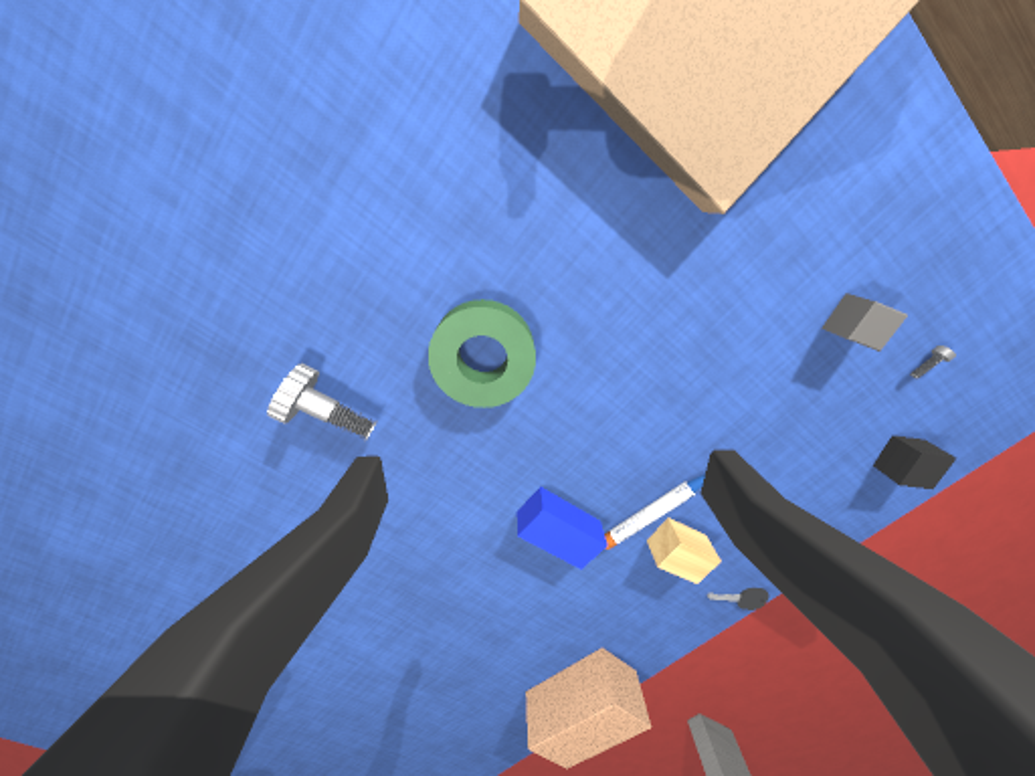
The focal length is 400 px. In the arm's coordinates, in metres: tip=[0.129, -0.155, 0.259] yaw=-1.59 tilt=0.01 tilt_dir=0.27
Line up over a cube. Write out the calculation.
Cube: pixel (864, 322)
Spot straight below the gripper: (523, 312)
Gap right in the image ~ 0.202 m
Gap up in the image ~ 0.000 m
Image right, in the arm's axes = (cos(yaw), sin(yaw)) = (cos(-1.59), sin(-1.59)) = (-0.019, -1.000)
Image up, in the arm's axes = (-sin(yaw), cos(yaw)) = (1.000, -0.019)
Move = gap right * image right + gap up * image up = 0.202 * (-0.019, -1.000) + 0.000 * (1.000, -0.019) = (-0.004, -0.202) m
New position = tip + move = (0.129, -0.155) + (-0.004, -0.202) = (0.125, -0.357) m
Distance to move = sqrt((-0.004)**2 + (-0.202)**2) = 0.202 m
Lined up before moving (within 0.02 m)? 0.202 >= 0.02, so no
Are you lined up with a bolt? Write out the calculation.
Bolt: pixel (314, 403)
Spot straight below the gripper: (523, 312)
Gap right in the image ~ -0.132 m
Gap up in the image ~ -0.051 m
Image right, in the arm's axes = (cos(yaw), sin(yaw)) = (cos(-1.59), sin(-1.59)) = (-0.019, -1.000)
Image up, in the arm's axes = (-sin(yaw), cos(yaw)) = (1.000, -0.019)
Move = gap right * image right + gap up * image up = -0.132 * (-0.019, -1.000) + (-0.051) * (1.000, -0.019) = (-0.048, 0.133) m
New position = tip + move = (0.129, -0.155) + (-0.048, 0.133) = (0.081, -0.022) m
Distance to move = sqrt((-0.048)**2 + 0.133**2) = 0.141 m
Lined up (within 0.02 m)? 0.141 >= 0.02, so no
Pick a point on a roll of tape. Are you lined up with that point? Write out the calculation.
Roll of tape: pixel (476, 380)
Spot straight below the gripper: (523, 312)
Gap right in the image ~ -0.030 m
Gap up in the image ~ -0.040 m
Image right, in the arm's axes = (cos(yaw), sin(yaw)) = (cos(-1.59), sin(-1.59)) = (-0.019, -1.000)
Image up, in the arm's axes = (-sin(yaw), cos(yaw)) = (1.000, -0.019)
Move = gap right * image right + gap up * image up = -0.030 * (-0.019, -1.000) + (-0.040) * (1.000, -0.019) = (-0.039, 0.031) m
New position = tip + move = (0.129, -0.155) + (-0.039, 0.031) = (0.090, -0.124) m
Distance to move = sqrt((-0.039)**2 + 0.031**2) = 0.050 m
Lined up (within 0.02 m)? 0.050 >= 0.02, so no
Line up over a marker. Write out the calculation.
Marker: pixel (653, 512)
Spot straight below the gripper: (523, 312)
Gap right in the image ~ 0.104 m
Gap up in the image ~ -0.158 m
Image right, in the arm's axes = (cos(yaw), sin(yaw)) = (cos(-1.59), sin(-1.59)) = (-0.019, -1.000)
Image up, in the arm's axes = (-sin(yaw), cos(yaw)) = (1.000, -0.019)
Move = gap right * image right + gap up * image up = 0.104 * (-0.019, -1.000) + (-0.158) * (1.000, -0.019) = (-0.160, -0.101) m
New position = tip + move = (0.129, -0.155) + (-0.160, -0.101) = (-0.031, -0.256) m
Distance to move = sqrt((-0.160)**2 + (-0.101)**2) = 0.189 m
Lined up before moving (within 0.02 m)? 0.189 >= 0.02, so no
